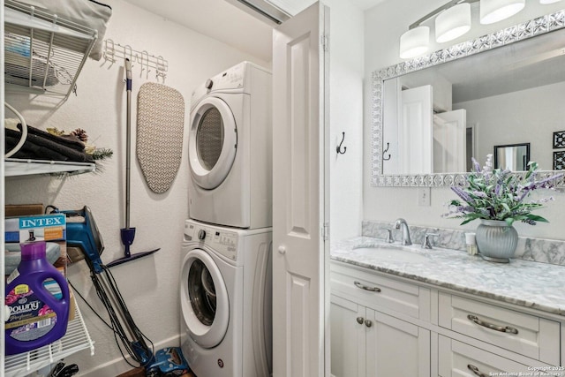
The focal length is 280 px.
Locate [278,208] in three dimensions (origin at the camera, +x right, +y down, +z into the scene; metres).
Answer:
(-0.02, 0.10, 1.41)

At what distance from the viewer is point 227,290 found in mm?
1476

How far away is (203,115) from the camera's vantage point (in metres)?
1.83

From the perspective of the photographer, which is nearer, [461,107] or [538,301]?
[538,301]

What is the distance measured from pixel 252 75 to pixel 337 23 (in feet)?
2.97

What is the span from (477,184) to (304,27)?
119cm

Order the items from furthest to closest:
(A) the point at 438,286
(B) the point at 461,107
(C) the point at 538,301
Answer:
1. (B) the point at 461,107
2. (A) the point at 438,286
3. (C) the point at 538,301

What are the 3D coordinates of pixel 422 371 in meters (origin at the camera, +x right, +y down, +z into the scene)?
(0.62, 0.81, 1.22)

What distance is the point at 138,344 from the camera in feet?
5.69

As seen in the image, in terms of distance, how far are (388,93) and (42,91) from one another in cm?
211

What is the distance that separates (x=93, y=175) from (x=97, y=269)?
59cm

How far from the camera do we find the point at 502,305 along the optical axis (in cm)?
102

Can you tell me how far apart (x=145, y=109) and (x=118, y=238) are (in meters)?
0.88

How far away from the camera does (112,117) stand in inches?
70.2

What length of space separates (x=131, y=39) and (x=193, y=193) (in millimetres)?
1107

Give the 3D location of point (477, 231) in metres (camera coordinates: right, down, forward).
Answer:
(1.04, 0.23, 1.47)

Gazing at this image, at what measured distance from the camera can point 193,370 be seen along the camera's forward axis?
1.75 metres

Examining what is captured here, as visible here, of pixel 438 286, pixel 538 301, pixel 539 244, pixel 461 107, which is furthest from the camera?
pixel 461 107

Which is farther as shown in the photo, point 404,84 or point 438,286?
point 404,84

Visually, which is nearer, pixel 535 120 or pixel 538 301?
pixel 538 301

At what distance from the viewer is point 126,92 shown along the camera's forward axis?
1.82 meters

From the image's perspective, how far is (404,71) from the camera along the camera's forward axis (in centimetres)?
195

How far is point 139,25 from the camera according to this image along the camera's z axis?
73.5 inches
